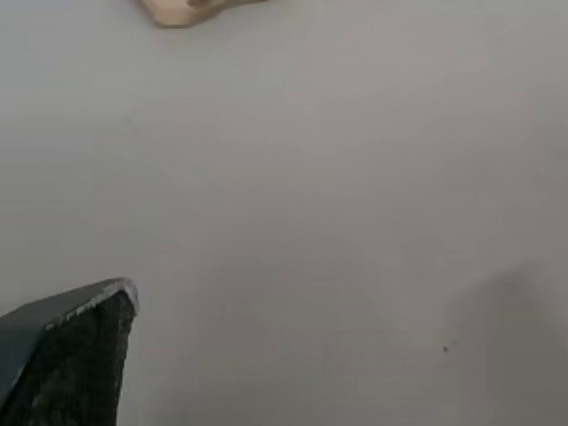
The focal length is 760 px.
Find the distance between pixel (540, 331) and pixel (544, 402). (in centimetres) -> About 1.3 cm
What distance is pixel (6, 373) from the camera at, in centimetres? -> About 6.9 cm
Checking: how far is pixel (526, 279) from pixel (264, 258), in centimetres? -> About 4.6 cm
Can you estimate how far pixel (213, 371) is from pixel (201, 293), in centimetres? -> About 1.4 cm
